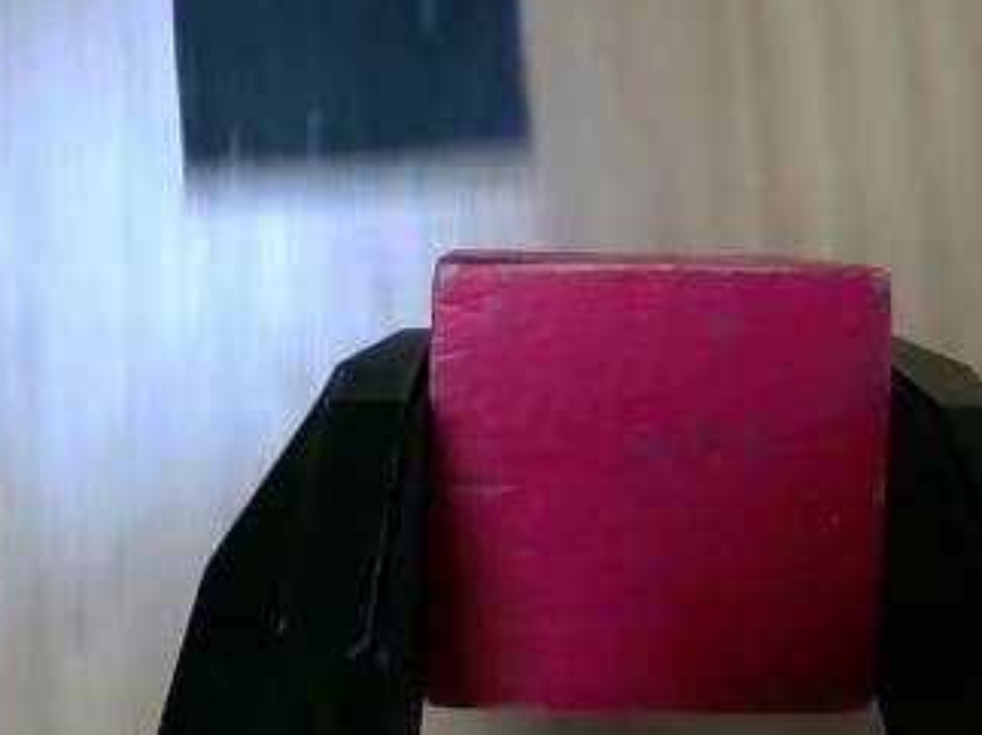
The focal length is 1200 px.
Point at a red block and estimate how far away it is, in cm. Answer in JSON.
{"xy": [661, 478], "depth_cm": 11.1}
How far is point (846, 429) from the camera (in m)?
0.112
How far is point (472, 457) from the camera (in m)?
0.111
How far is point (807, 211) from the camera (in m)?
0.168
